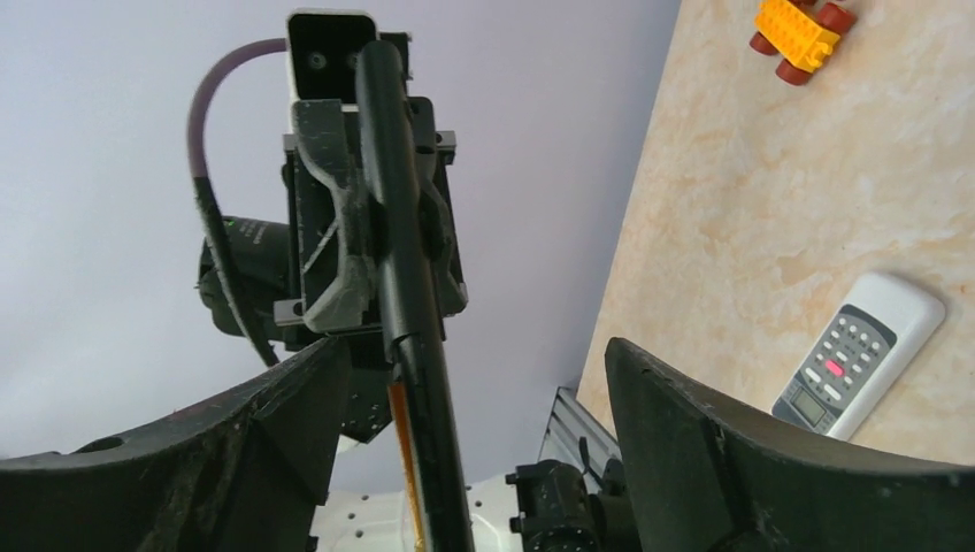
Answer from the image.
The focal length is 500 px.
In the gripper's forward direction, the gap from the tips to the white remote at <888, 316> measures 100 millimeters.
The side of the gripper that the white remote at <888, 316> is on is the right.
